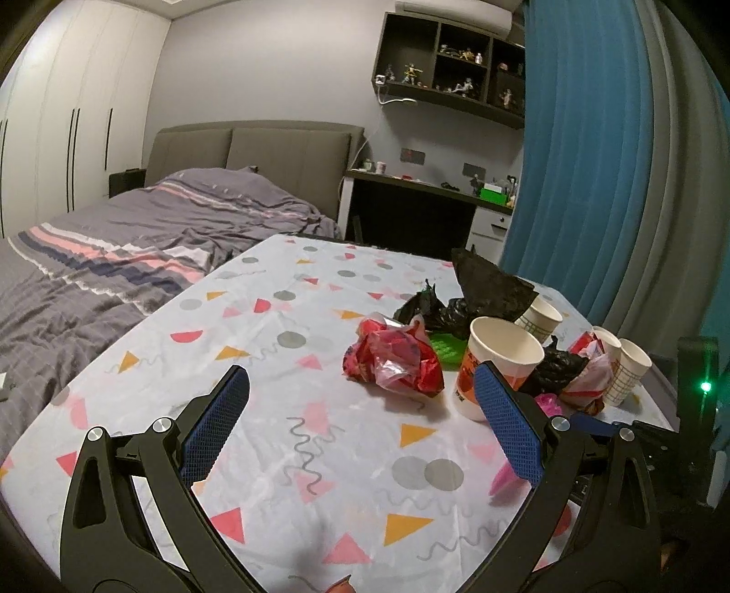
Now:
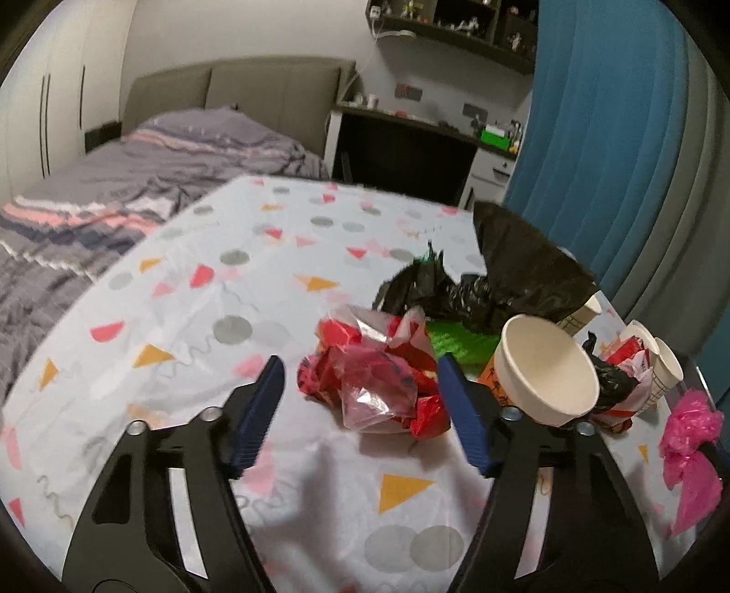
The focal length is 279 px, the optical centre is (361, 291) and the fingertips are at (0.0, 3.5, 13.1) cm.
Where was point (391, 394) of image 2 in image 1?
[405, 364]
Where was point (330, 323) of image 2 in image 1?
[367, 321]
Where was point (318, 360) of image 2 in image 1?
[359, 346]
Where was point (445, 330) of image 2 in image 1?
[440, 338]
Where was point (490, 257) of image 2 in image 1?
[464, 284]
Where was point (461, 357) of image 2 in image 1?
[453, 356]
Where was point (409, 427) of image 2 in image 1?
[417, 384]
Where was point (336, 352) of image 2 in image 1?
[372, 336]
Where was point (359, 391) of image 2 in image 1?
[385, 362]
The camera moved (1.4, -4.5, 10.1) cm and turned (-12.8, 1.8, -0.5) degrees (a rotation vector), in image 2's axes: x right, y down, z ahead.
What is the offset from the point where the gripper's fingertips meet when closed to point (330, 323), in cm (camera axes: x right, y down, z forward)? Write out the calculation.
Same point in image 1: (367, 321)
Lens distortion: small
With the camera's turn undone = (367, 321) rotated by (12.8, -1.8, 0.5) degrees = (358, 258)
Disparity in y = 258 − 323 = -65 px
Pixels from centre = 258 − 291 = -33 px
Depth = (focal length × move down − pixels from centre × move ahead) / disparity = (279 × (-4.5) − (-33) × 10.1) / (-65) = (-1255.5 − (-333.3)) / (-65) = -922.2 / (-65) = 14.2 cm
Right of the camera = (x − centre x) × depth / focal length = (330 − 361) × 14.2 / 279 = -1.6 cm
Down from the camera = (y − centre y) × depth / focal length = (323 − 291) × 14.2 / 279 = 1.6 cm
Offset = (right, down, depth) − fingertips = (-1.6, 1.6, 14.2) − (0.0, 3.5, 13.1) = (-1.6, -1.9, 1.1) cm
Between the fingers? no
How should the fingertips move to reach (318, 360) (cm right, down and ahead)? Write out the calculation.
Same point in image 1: (359, 346)
Lens distortion: small
With the camera's turn undone = (359, 346) rotated by (12.8, -1.8, 0.5) degrees = (350, 283)
Disparity in y = 283 − 360 = -77 px
Pixels from centre = 283 − 291 = -8 px
Depth = (focal length × move down − pixels from centre × move ahead) / disparity = (279 × (-4.5) − (-8) × 10.1) / (-77) = (-1255.5 − (-80.8)) / (-77) = -1174.7 / (-77) = 15.3 cm
Right of the camera = (x − centre x) × depth / focal length = (318 − 361) × 15.3 / 279 = -2.4 cm
Down from the camera = (y − centre y) × depth / focal length = (360 − 291) × 15.3 / 279 = 3.8 cm
Offset = (right, down, depth) − fingertips = (-2.4, 3.8, 15.3) − (0.0, 3.5, 13.1) = (-2.4, 0.3, 2.2) cm
Between the fingers? no
